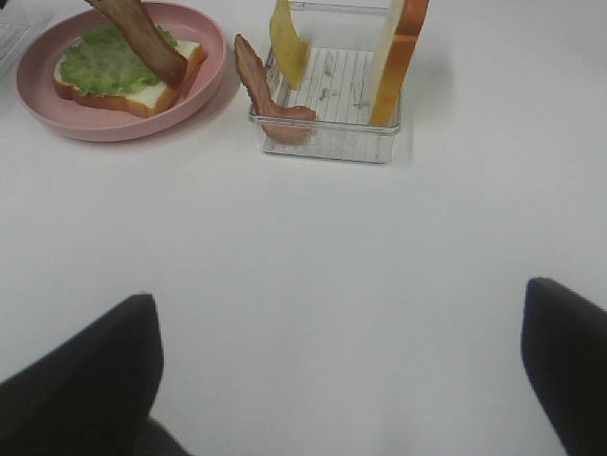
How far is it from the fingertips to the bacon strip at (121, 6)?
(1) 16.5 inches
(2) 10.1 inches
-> 1
